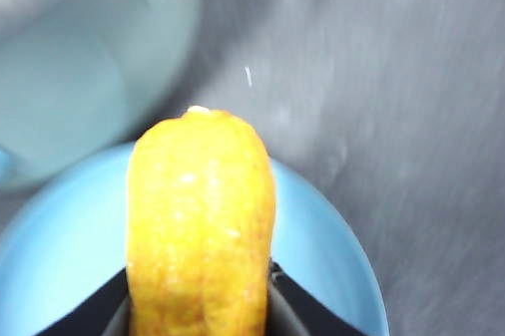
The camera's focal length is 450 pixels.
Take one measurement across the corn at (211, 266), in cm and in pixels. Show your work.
Real size: about 3.3 cm
Edges: (126, 265), (268, 267)
Size in pixels = sqrt((268 - 126)^2 + (267 - 265)^2) = 142 px
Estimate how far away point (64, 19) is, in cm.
16.5
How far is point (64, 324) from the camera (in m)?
0.090
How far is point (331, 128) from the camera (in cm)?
26.6
